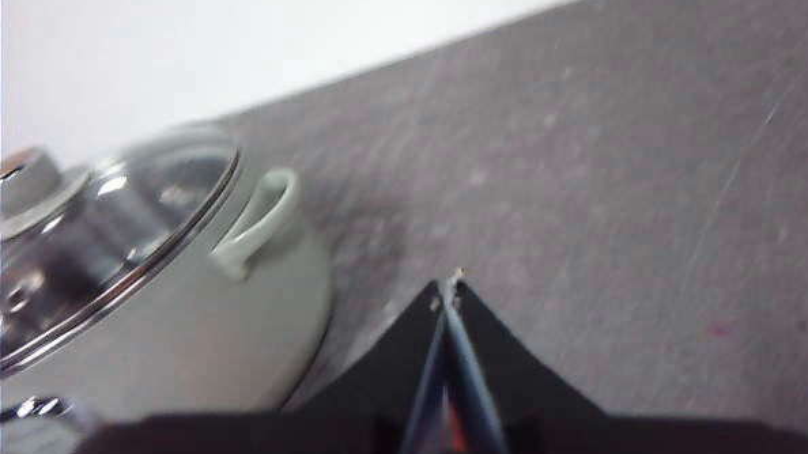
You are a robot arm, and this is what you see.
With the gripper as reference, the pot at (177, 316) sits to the left.
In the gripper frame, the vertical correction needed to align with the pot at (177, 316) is 0.108 metres down.
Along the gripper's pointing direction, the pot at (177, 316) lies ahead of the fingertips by 0.154 metres.
